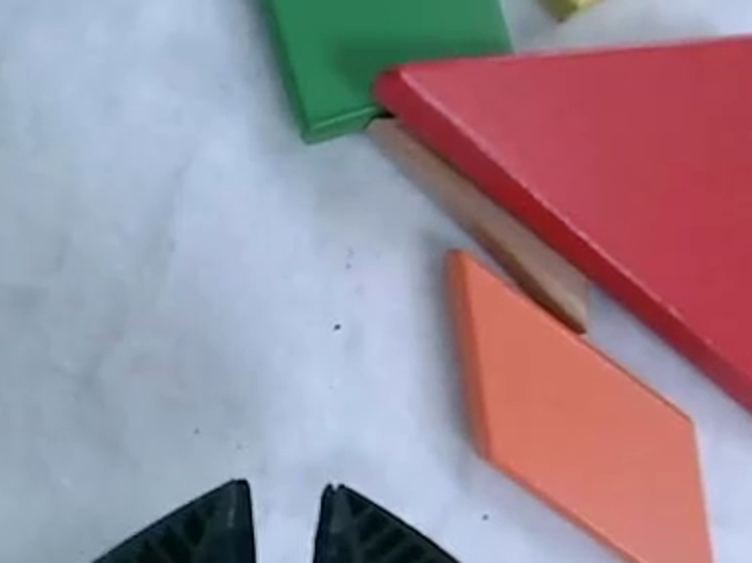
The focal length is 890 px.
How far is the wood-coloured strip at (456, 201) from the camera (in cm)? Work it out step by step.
Physical span ≈ 4.6 cm
Edges: (369, 129), (587, 310)
Apparent span = √((587 − 369)² + (310 − 129)²) = 283 px
Depth = focal length × physical span / apparent span = 890 × 4.6 / 283 = 14.5 cm
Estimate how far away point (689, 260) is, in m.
0.14
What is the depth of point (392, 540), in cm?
11.5
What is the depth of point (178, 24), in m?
0.14
